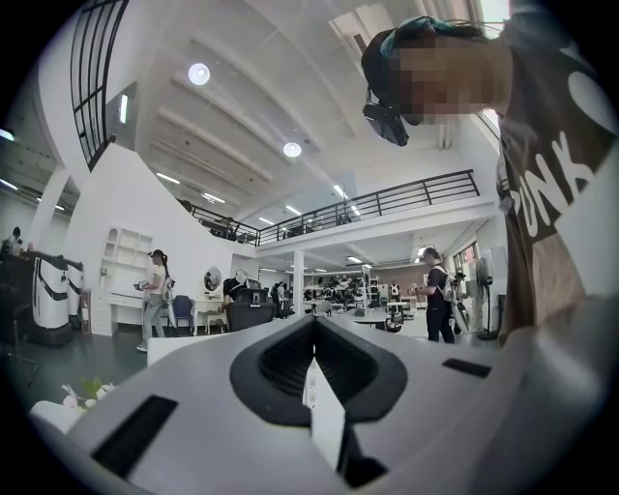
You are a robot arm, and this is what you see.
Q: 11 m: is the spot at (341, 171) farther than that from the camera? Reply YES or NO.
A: NO
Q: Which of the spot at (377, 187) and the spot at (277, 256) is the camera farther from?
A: spot at (277, 256)
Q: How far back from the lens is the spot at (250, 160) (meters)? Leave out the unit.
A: 4.48
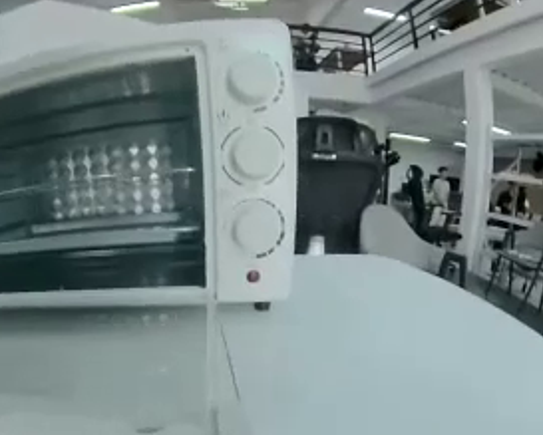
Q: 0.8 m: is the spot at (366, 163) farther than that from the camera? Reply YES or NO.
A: YES
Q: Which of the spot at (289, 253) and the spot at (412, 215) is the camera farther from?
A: spot at (412, 215)
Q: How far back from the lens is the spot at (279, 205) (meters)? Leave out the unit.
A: 0.29
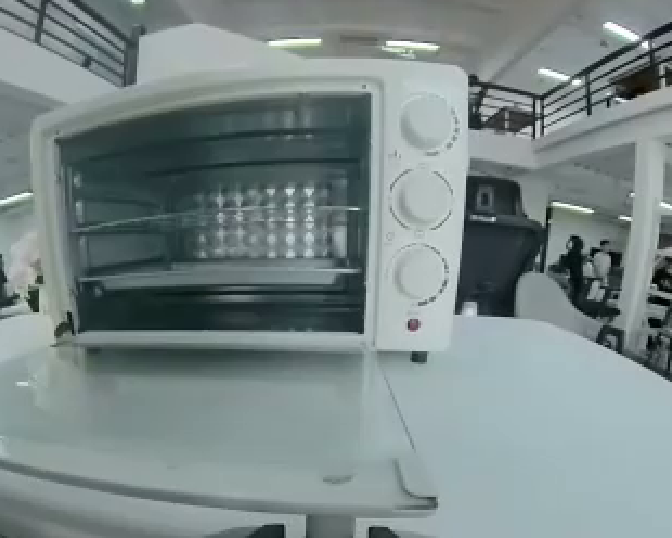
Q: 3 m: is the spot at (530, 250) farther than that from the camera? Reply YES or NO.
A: NO
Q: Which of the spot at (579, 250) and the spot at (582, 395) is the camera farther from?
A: spot at (579, 250)
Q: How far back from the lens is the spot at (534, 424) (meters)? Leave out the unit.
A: 0.22
